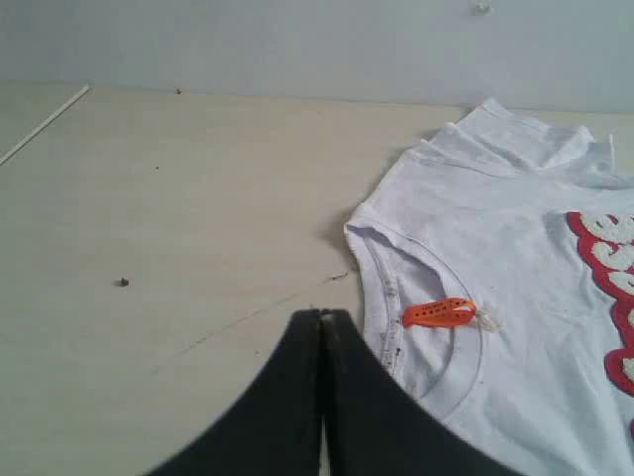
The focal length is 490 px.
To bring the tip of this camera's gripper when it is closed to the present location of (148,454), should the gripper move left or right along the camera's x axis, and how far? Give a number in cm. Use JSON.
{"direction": "left", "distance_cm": 9.2}

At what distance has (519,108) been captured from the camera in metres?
0.67

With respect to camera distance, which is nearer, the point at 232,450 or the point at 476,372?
the point at 232,450

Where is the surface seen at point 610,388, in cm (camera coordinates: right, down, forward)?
(18.4, 10.7, 30.6)

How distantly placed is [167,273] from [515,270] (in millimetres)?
276

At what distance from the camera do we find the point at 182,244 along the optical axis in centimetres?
40.8

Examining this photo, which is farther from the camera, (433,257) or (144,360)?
(433,257)

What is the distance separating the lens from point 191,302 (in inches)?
13.98

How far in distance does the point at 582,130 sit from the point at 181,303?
0.51 metres

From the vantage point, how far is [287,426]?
7.0 centimetres

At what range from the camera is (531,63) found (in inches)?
24.87

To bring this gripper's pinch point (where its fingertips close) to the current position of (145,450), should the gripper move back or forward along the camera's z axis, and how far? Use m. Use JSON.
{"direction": "forward", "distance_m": 0.148}

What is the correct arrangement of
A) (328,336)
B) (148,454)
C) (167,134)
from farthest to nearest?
(167,134) → (148,454) → (328,336)

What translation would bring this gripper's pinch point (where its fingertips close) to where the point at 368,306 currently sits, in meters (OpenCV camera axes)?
(0.037, 0.035, 0.238)

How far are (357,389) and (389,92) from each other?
2.040 feet

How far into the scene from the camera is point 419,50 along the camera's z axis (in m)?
0.62

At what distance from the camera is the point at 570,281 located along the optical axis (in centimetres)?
38.4

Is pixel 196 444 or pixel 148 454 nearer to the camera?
pixel 196 444

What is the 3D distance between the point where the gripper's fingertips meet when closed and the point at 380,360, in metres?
0.21

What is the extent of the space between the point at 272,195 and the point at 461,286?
0.639 feet

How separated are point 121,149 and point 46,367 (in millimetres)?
284

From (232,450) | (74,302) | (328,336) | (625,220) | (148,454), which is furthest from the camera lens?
(625,220)

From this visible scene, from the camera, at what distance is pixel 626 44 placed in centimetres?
60.9

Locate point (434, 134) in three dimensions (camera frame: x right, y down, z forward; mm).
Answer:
(145, -99, 596)

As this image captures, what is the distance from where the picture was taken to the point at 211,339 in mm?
329

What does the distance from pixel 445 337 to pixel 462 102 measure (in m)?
0.42

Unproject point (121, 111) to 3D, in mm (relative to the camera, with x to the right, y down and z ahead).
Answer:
(-241, -130, 611)
